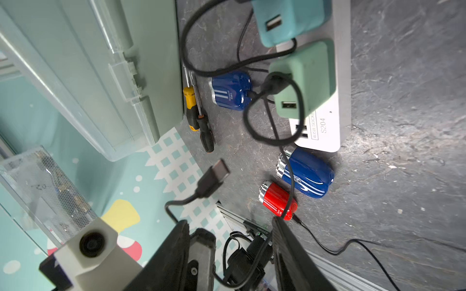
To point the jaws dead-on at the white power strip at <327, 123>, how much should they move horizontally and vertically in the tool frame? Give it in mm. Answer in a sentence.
Slide 91mm right and 33mm up.

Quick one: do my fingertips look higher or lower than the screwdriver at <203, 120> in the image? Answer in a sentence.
The fingertips are lower in the image.

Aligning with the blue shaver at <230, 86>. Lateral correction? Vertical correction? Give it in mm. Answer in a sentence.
Go 0mm right and 50mm up.

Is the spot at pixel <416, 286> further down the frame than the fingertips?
Yes.

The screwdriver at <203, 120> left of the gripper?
yes

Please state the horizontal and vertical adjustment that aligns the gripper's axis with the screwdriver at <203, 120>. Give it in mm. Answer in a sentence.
Shift 63mm left and 40mm down.

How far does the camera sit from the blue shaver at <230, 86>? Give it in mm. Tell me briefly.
About 228mm.

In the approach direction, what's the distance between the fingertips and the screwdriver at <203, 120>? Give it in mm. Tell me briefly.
About 293mm.

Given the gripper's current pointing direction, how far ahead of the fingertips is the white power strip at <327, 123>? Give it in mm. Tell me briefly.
Around 81mm forward.

